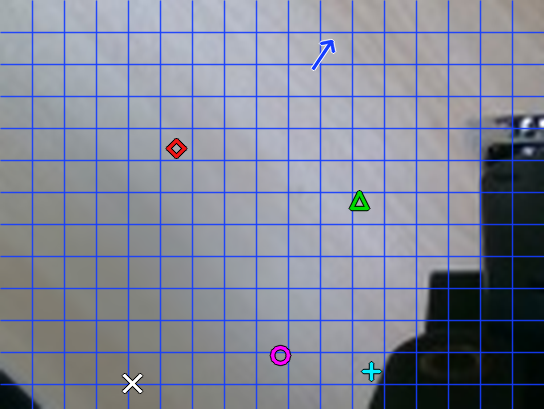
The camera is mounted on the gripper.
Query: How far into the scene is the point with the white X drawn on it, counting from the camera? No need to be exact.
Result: approx. 275 mm
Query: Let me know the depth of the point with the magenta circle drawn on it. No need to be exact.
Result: approx. 261 mm
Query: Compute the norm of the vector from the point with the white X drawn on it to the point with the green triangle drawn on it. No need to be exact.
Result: approx. 89 mm
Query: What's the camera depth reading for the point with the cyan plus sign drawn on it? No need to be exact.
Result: approx. 255 mm
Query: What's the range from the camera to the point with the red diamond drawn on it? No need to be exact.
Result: approx. 257 mm
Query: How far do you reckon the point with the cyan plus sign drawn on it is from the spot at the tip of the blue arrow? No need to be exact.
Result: approx. 96 mm
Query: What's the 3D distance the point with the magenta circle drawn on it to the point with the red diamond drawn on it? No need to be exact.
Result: approx. 67 mm
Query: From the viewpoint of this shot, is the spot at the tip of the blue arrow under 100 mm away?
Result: no
